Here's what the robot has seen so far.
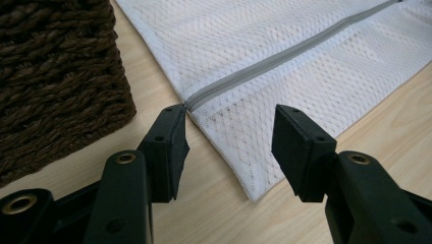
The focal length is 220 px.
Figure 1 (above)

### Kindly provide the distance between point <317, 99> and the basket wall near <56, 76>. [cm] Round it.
approximately 18 cm

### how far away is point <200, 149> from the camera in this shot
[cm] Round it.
approximately 15 cm

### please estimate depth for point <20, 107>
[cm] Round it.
approximately 9 cm

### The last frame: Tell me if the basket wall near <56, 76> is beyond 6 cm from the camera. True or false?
true

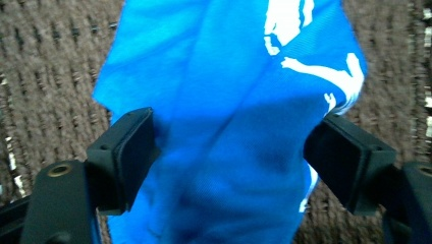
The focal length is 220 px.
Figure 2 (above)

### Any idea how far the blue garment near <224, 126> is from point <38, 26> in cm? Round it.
approximately 13 cm

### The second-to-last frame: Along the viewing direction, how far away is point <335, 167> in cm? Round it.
approximately 7 cm

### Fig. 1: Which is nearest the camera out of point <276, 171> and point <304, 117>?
point <304, 117>

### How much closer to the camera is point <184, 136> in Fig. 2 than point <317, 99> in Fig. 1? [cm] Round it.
10 cm

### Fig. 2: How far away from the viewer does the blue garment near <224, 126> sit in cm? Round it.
approximately 9 cm

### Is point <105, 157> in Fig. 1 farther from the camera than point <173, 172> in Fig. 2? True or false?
true

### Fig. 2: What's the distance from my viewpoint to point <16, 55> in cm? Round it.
approximately 13 cm

